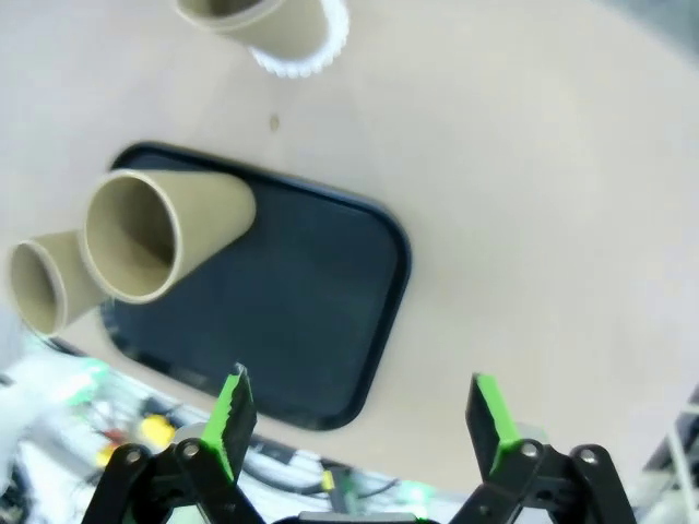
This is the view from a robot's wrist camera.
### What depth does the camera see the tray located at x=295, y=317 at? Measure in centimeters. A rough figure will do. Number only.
40

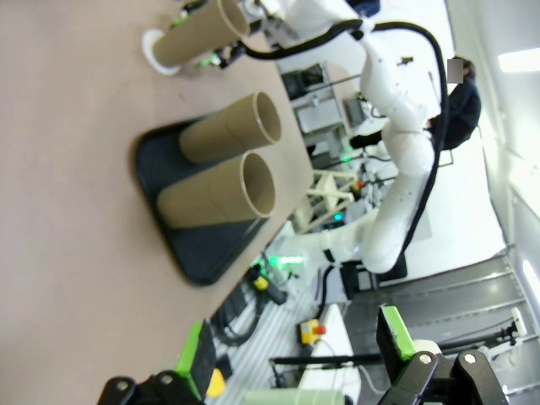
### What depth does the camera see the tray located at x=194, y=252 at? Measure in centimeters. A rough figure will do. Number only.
48

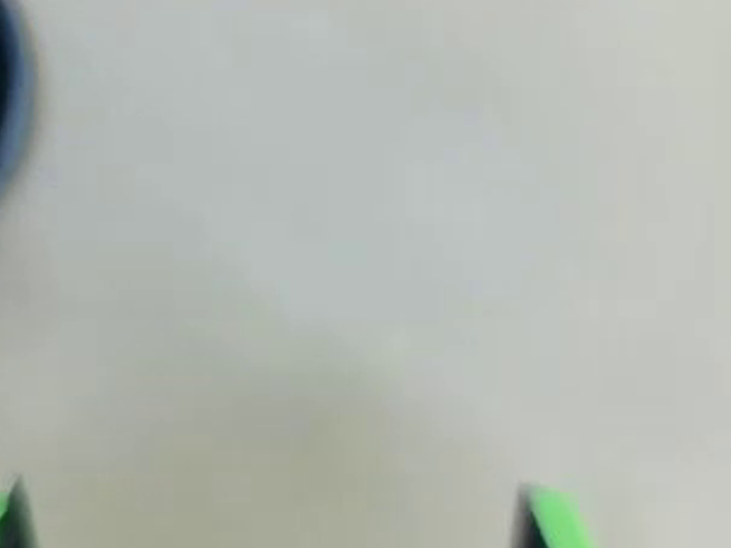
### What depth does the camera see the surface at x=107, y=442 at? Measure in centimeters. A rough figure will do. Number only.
28

